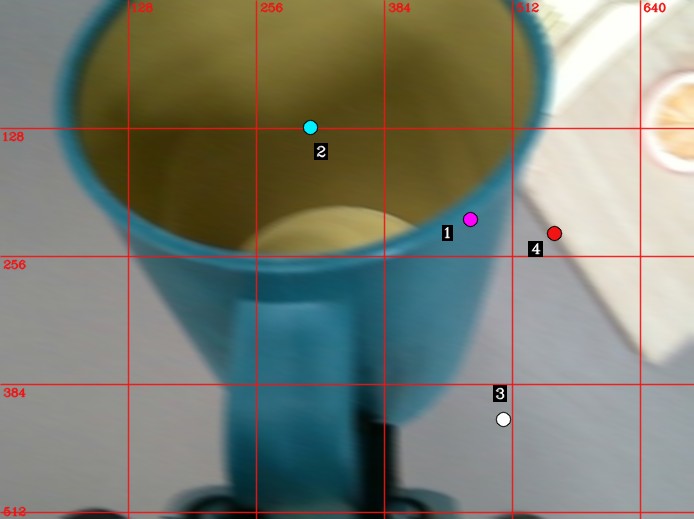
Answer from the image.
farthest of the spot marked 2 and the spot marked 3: spot marked 3
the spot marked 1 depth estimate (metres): 0.099
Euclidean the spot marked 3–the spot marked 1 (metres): 0.343
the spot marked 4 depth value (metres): 0.388
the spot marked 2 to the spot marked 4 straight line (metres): 0.259
